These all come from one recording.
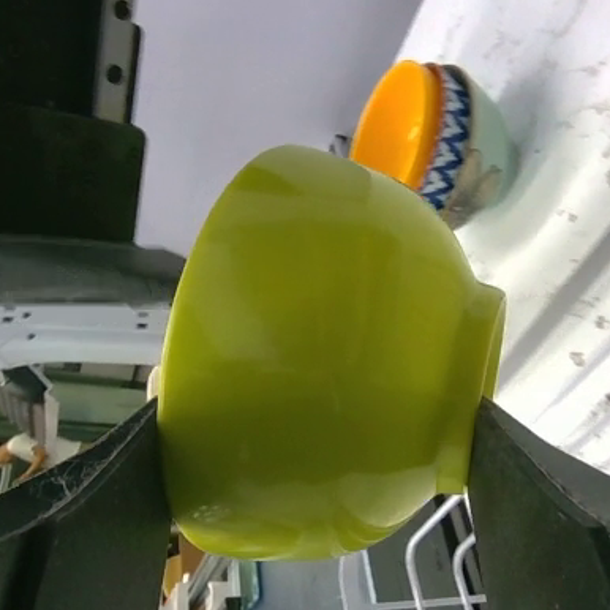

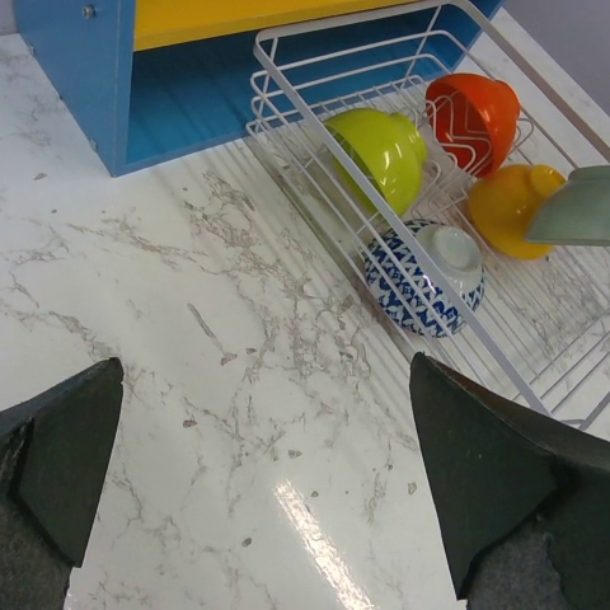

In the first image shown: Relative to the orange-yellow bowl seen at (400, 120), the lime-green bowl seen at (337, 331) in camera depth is closer.
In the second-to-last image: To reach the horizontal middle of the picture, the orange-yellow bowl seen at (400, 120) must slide left.
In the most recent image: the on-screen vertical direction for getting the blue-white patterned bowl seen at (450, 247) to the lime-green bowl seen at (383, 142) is up
